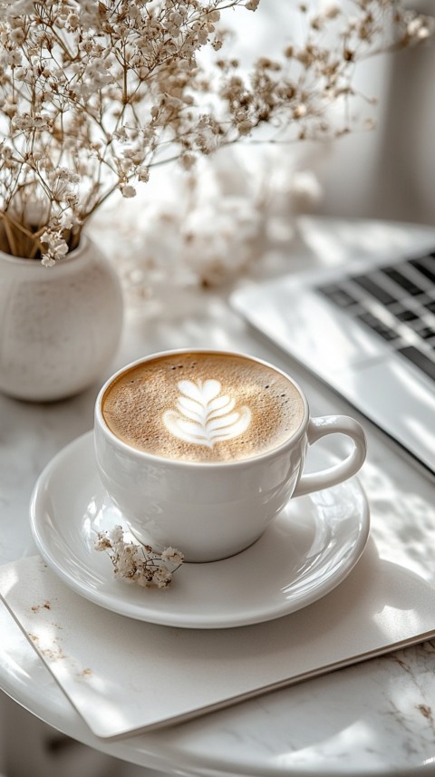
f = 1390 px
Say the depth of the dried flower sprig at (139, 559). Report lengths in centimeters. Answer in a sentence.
The camera sees the dried flower sprig at (139, 559) at a depth of 62.9 cm.
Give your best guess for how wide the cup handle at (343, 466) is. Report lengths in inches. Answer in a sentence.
The width across the cup handle at (343, 466) works out to 1.1 in.
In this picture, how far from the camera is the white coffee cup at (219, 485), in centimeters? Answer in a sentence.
In this image, the depth of the white coffee cup at (219, 485) is roughly 61.1 cm.
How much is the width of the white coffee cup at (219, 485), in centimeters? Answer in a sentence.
Width-wise, the white coffee cup at (219, 485) comes in at 9.2 cm.
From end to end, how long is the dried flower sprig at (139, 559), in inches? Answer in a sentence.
In the real world, the longest dimension of the dried flower sprig at (139, 559) is about 1.5 in.
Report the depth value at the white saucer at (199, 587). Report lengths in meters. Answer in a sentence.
Looking through the camera, the white saucer at (199, 587) is about 0.632 m away.
